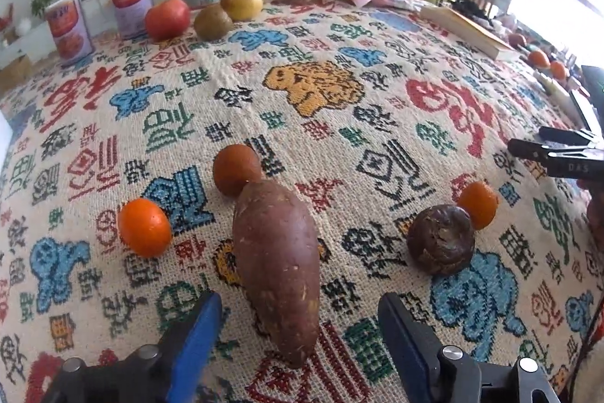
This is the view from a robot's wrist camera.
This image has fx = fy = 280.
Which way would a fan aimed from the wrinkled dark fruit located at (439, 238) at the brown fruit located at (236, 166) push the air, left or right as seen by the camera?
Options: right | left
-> left
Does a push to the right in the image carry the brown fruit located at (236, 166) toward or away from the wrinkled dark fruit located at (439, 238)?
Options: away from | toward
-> toward
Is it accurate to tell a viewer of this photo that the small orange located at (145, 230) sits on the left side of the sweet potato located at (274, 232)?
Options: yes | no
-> yes
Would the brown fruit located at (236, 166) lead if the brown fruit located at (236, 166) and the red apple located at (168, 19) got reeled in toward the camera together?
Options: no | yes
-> yes
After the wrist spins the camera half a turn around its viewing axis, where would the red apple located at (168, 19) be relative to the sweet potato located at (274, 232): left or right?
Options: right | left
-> right
